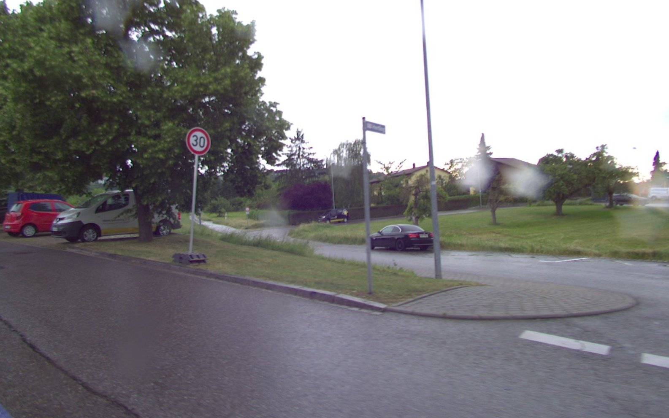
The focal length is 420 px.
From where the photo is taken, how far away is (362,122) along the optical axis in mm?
6025

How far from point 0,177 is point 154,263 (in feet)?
48.0

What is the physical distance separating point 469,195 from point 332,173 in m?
28.9

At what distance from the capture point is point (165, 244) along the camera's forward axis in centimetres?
1353

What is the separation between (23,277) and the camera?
840 centimetres

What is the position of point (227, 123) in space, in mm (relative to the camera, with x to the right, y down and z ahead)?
(-2864, -2216, 11040)

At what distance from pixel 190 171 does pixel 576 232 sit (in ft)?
111

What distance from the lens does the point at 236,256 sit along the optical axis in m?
10.8

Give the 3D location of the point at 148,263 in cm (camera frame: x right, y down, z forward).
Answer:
(-415, 118, 926)

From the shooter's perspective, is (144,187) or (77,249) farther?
(77,249)

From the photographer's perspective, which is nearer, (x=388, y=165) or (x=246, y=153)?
(x=246, y=153)

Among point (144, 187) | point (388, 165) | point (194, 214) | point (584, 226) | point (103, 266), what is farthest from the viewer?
point (388, 165)

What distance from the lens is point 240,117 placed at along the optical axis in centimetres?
1198

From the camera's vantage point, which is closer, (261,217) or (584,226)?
(584,226)

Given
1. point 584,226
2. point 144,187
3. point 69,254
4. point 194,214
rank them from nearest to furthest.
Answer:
1. point 144,187
2. point 69,254
3. point 194,214
4. point 584,226

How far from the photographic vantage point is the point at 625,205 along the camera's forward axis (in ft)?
180

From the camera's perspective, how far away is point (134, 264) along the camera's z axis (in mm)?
9699

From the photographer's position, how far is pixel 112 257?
10.5m

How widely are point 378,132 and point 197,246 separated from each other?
8.79 m

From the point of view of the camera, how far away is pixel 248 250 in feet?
41.4

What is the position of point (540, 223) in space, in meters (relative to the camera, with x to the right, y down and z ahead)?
(19.97, 1.36, 41.87)

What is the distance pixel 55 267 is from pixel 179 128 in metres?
4.23

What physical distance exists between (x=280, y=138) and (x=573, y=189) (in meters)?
42.1
